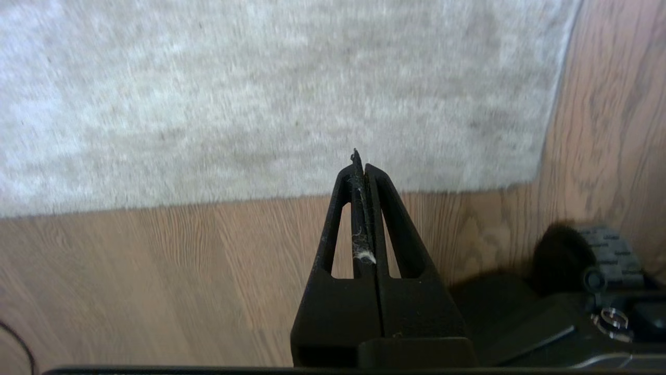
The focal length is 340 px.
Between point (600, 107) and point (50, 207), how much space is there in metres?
0.790

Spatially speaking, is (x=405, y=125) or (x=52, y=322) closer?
(x=405, y=125)

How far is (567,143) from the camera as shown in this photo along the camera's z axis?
0.456 m

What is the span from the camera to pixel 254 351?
62.5 cm

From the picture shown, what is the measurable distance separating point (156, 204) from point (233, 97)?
0.203 metres

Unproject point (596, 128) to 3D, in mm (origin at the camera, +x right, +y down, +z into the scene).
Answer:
(363, -88, 444)

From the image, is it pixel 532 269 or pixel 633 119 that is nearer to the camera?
pixel 633 119

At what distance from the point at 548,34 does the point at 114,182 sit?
598mm

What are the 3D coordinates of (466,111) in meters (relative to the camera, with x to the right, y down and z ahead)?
(0.174, -0.105, 0.425)

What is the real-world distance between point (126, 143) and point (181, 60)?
0.465 feet

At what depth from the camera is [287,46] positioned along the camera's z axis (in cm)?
39.2

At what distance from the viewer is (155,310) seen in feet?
1.902

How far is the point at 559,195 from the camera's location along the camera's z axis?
0.491 m

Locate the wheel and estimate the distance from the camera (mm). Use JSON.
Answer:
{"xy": [609, 250], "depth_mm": 415}

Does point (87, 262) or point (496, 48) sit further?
point (87, 262)

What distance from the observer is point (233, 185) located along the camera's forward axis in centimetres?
47.3

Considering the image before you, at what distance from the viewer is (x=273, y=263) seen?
1.754ft

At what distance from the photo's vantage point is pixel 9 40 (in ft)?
1.274
